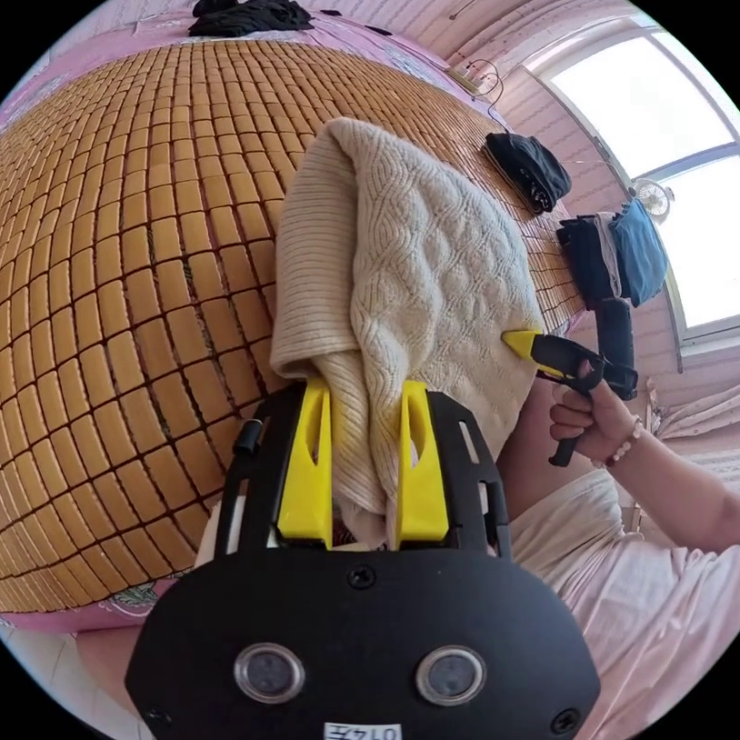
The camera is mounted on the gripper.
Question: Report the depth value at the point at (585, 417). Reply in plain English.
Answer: The range from the camera to the point at (585, 417) is 19.4 cm.

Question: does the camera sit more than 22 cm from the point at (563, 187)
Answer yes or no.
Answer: Yes

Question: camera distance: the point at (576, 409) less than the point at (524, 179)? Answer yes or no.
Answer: Yes

